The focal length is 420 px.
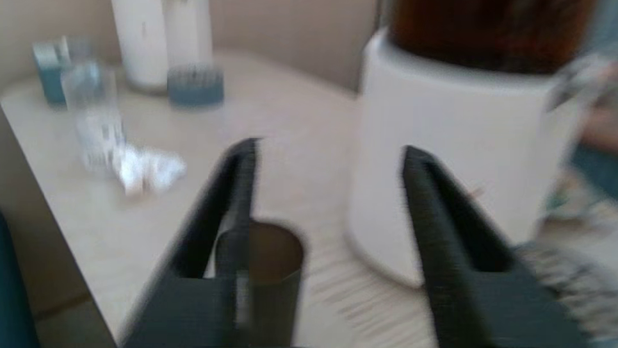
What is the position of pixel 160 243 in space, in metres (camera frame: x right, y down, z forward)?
(-0.178, 0.083, 0.496)

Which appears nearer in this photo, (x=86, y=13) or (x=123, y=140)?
(x=123, y=140)

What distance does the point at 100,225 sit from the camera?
0.515 metres

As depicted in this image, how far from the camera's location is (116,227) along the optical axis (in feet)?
1.691

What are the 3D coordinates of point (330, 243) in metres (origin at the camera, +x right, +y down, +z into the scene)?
(0.027, 0.085, 0.522)

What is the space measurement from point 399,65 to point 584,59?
136mm

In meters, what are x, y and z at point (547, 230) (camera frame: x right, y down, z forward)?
(0.319, 0.075, 0.571)

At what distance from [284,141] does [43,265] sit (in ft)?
3.048

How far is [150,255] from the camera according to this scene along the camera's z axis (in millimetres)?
477

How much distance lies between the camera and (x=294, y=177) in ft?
2.134

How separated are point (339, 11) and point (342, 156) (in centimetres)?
99.3

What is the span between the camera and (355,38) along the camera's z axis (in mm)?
1653

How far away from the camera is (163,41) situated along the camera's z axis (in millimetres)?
868

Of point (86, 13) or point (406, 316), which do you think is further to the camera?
point (86, 13)

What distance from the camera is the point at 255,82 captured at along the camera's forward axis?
3.397 ft

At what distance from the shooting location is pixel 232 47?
1312mm

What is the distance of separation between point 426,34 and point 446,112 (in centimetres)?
6.6

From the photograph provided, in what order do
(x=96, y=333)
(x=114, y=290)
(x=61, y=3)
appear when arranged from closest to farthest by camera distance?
(x=114, y=290) < (x=61, y=3) < (x=96, y=333)

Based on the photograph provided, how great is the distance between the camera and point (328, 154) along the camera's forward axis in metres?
0.724

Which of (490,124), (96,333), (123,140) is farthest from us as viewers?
(96,333)

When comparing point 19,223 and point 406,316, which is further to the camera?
point 19,223

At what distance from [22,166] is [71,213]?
0.675 m

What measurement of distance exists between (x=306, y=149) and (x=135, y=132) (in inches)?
12.41
